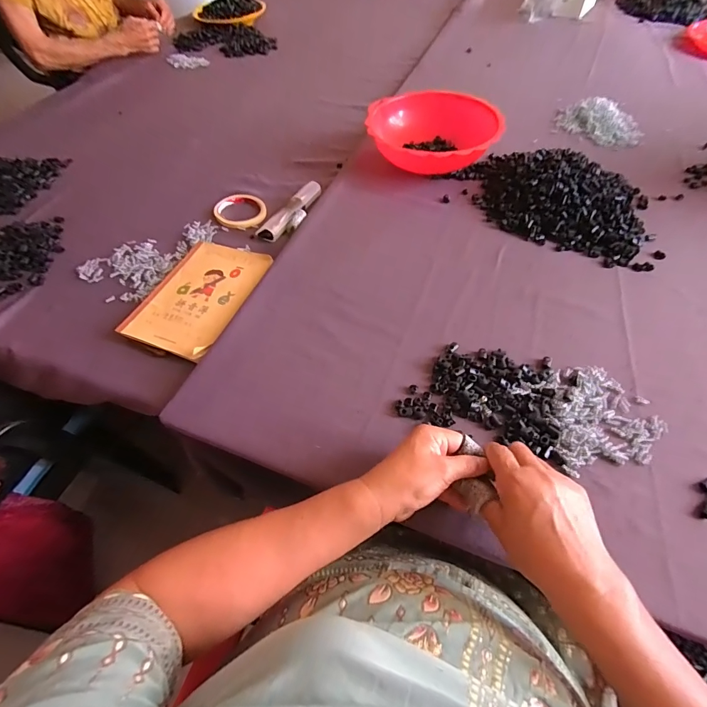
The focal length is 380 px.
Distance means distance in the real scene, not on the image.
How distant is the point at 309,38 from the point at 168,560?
1.54 m

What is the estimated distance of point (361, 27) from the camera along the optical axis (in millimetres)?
1287

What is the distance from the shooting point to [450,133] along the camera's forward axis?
0.78 metres

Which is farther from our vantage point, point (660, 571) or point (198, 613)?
point (660, 571)

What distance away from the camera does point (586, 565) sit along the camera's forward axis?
0.28 meters

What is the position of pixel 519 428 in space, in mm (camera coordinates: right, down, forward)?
(185, 84, 423)

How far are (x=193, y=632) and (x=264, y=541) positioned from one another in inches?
3.04

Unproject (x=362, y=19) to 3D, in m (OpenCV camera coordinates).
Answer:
(0.032, -1.163, 1.321)

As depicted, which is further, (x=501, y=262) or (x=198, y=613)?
(x=501, y=262)

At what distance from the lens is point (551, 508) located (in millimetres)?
300

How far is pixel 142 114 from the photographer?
3.224 feet

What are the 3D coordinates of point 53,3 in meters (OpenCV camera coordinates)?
(-0.866, -1.011, 1.094)

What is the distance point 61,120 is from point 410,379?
114.8 centimetres

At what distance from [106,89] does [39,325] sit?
890mm

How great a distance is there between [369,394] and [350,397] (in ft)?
0.08

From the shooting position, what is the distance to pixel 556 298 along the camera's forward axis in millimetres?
547

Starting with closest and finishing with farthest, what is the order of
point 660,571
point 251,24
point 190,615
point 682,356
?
point 190,615 < point 660,571 < point 682,356 < point 251,24

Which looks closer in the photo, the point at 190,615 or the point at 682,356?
the point at 190,615

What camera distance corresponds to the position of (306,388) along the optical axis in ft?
1.54

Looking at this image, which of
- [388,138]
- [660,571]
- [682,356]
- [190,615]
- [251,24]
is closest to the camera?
[190,615]

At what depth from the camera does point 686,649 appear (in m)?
0.71

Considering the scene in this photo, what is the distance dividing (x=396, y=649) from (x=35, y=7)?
5.526ft

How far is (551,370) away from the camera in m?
0.47
